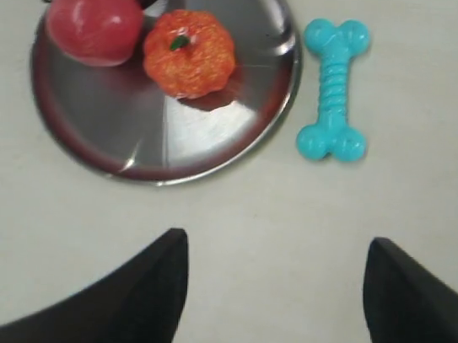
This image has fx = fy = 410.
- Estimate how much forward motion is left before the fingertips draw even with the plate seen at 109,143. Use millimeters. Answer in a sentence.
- Projected onto the approach axis, the distance from the fingertips to the plate seen at 109,143 comes to 280mm.
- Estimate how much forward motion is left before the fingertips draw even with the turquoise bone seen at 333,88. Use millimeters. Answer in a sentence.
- Projected onto the approach axis, the distance from the fingertips to the turquoise bone seen at 333,88 comes to 269mm.
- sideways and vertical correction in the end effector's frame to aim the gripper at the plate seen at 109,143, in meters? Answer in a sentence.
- The in-plane displacement from the gripper axis to the plate seen at 109,143 amounts to 0.151m to the left and 0.052m down.
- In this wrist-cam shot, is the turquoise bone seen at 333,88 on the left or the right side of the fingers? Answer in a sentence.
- Relative to the gripper, the turquoise bone seen at 333,88 is on the right.
